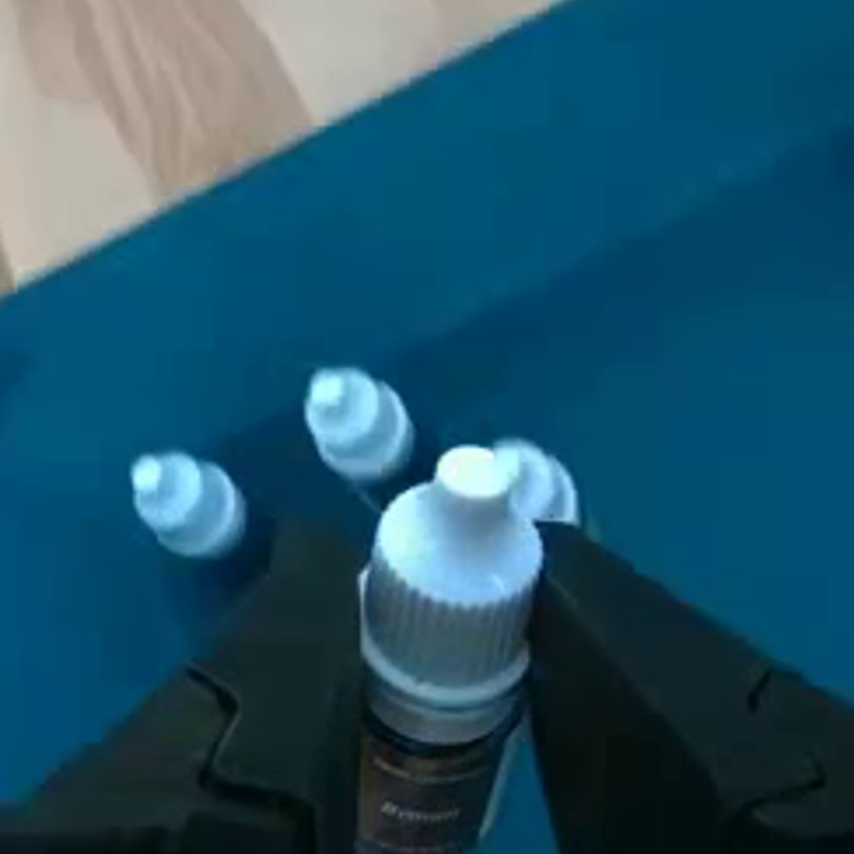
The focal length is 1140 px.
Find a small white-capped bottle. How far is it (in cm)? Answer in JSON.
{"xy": [351, 404], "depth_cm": 20.2}
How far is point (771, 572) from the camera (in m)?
0.21
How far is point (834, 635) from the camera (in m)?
0.20
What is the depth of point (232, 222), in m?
0.21
